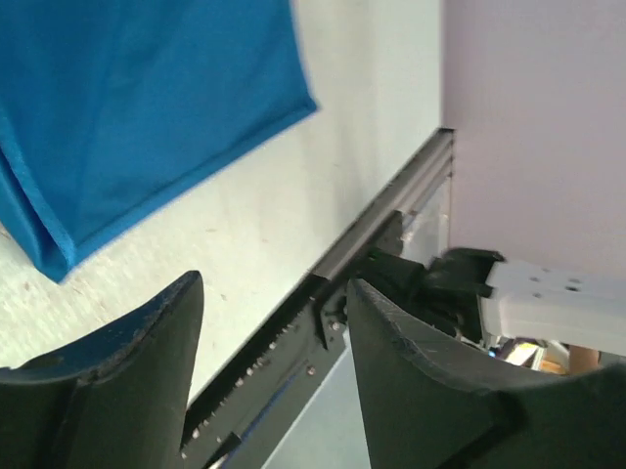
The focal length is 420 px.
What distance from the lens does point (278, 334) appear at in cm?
39.4

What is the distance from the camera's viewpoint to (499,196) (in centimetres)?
71.0

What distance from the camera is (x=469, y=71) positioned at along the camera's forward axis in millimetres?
621

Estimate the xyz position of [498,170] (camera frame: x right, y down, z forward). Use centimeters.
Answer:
(28.9, -10.1, 68.5)

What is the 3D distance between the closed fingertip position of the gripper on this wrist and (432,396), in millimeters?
88

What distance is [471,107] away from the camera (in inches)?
25.61

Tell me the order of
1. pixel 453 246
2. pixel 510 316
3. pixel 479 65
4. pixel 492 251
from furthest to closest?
pixel 453 246 → pixel 479 65 → pixel 492 251 → pixel 510 316

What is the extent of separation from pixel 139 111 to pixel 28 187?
77 millimetres

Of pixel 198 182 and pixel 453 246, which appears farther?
pixel 453 246

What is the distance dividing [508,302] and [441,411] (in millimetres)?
359

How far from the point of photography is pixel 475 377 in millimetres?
65

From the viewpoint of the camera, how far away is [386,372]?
9.4 cm

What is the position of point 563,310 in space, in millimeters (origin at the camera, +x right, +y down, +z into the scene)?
(206, 63, 363)

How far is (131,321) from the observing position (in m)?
0.096

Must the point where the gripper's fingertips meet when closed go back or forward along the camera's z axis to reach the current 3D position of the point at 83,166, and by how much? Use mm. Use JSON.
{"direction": "forward", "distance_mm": 55}

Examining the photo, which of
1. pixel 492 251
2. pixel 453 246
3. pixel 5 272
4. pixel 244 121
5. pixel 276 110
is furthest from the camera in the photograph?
pixel 453 246

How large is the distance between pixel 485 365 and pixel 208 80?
24.4cm

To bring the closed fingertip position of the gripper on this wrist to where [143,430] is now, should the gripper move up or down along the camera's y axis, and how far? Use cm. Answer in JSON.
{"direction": "down", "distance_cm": 1.9}

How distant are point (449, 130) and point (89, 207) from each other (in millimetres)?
597

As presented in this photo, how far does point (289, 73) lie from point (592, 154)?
0.484 metres

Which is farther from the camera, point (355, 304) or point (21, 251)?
point (21, 251)

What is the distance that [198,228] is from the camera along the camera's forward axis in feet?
0.933

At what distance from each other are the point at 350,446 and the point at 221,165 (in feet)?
1.624

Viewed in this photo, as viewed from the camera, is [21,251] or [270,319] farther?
[270,319]

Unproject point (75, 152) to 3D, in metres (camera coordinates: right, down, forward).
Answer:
(-0.117, -0.040, 0.197)

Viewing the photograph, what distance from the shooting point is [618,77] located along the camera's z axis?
1.756 ft

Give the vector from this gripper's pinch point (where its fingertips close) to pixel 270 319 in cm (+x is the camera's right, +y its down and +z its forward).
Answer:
(-2.6, 6.1, 23.8)
